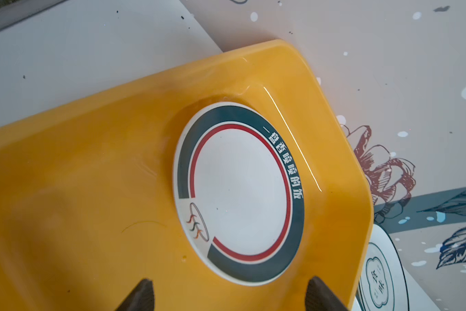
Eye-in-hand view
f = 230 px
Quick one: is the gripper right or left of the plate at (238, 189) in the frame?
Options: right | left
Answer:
left
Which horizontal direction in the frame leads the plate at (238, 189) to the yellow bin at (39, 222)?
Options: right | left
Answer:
left
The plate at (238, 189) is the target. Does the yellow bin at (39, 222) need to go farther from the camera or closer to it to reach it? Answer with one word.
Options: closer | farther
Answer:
farther
